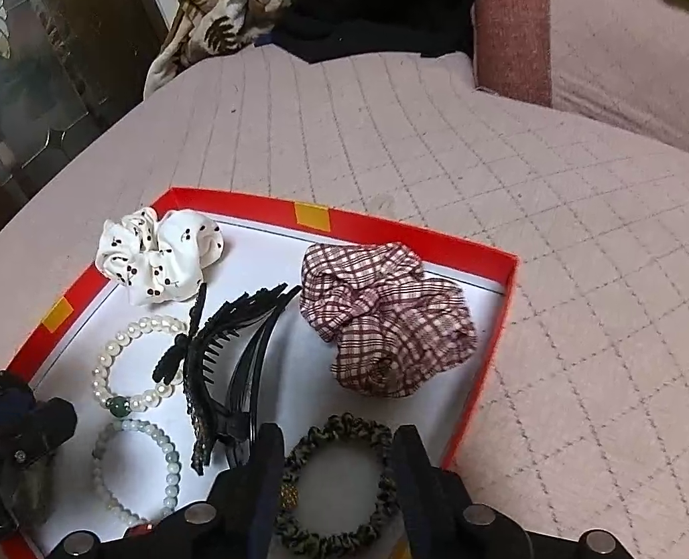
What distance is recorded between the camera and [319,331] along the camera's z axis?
18.4cm

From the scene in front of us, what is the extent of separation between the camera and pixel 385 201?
288mm

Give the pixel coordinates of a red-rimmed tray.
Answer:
[503,295]

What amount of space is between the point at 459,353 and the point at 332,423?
0.063 meters

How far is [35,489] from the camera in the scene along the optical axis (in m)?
0.149

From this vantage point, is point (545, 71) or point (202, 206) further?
point (545, 71)

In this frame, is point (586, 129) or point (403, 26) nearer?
point (586, 129)

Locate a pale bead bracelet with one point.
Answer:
[172,469]

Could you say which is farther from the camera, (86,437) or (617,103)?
(617,103)

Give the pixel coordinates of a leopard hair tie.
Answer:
(335, 536)

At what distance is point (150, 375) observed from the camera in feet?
0.695

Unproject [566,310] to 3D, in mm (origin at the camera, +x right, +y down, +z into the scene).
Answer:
(119, 14, 199)

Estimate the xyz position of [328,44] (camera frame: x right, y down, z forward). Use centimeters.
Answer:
(-2.0, -32.2, 49.5)

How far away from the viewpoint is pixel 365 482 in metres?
0.155

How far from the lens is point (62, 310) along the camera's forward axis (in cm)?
24.1

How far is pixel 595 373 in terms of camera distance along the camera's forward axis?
0.564 feet

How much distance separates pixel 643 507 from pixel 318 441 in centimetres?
15.2

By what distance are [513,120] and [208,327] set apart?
0.329 meters

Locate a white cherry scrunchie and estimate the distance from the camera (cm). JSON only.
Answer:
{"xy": [159, 255], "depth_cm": 22.7}

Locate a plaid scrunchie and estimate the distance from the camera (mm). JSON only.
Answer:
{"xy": [385, 323], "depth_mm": 173}

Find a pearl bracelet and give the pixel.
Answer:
(115,366)

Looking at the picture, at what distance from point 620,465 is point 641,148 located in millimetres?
302

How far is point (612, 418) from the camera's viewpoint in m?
0.155
